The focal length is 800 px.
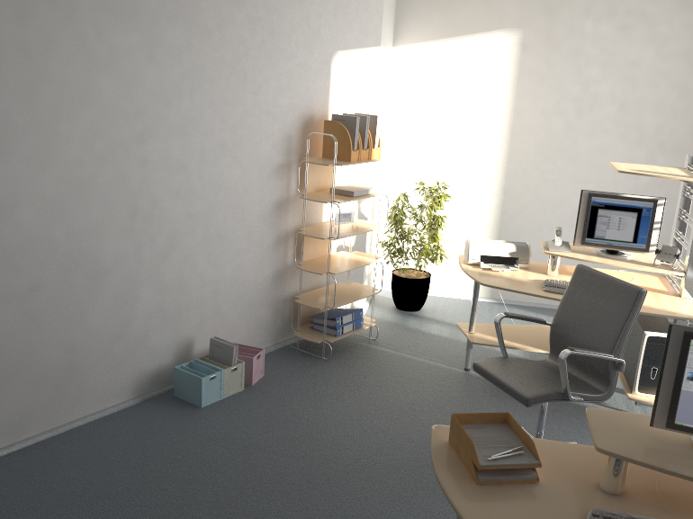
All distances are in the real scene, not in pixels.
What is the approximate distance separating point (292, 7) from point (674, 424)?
11.8 ft

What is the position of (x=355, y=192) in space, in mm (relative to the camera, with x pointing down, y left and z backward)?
(-466, -64, -5542)

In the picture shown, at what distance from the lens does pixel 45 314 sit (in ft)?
13.5

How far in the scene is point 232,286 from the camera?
5.26 meters

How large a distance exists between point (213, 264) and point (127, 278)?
689mm

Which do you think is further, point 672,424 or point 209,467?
point 209,467

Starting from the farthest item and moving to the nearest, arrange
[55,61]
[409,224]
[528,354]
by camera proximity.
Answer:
[409,224] → [528,354] → [55,61]

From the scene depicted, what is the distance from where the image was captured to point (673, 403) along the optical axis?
2723mm

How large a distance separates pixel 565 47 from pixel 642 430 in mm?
4468

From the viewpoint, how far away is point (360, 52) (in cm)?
587

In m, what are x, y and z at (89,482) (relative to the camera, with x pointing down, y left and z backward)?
(1.10, 1.27, -3.86)

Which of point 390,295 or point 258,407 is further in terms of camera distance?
point 390,295

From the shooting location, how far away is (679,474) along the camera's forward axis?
101 inches

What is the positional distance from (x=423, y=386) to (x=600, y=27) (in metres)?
3.33

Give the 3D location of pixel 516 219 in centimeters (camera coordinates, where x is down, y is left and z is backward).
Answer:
(-34, -147, -700)

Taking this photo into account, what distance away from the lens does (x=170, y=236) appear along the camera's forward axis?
15.5 feet

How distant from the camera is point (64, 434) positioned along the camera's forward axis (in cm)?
431

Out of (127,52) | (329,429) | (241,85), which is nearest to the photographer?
(127,52)

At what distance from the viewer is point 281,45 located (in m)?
5.17

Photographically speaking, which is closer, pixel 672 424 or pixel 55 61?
pixel 672 424

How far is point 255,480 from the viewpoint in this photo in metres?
4.00

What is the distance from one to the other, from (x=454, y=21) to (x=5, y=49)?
403 cm

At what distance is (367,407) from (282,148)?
1.81 m
